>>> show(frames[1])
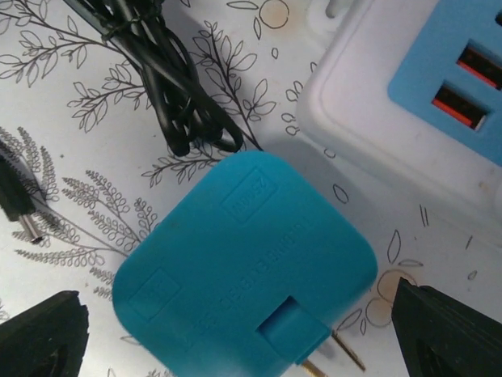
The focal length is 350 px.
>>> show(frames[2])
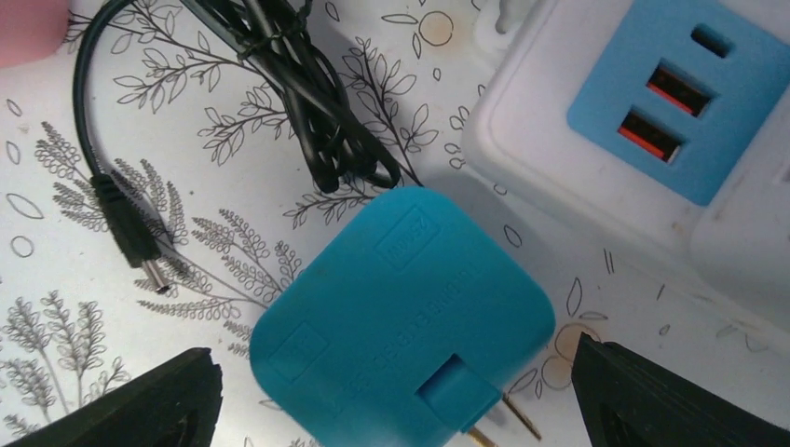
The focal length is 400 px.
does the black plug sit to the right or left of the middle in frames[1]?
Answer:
Left
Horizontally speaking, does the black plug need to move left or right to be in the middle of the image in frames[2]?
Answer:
Right
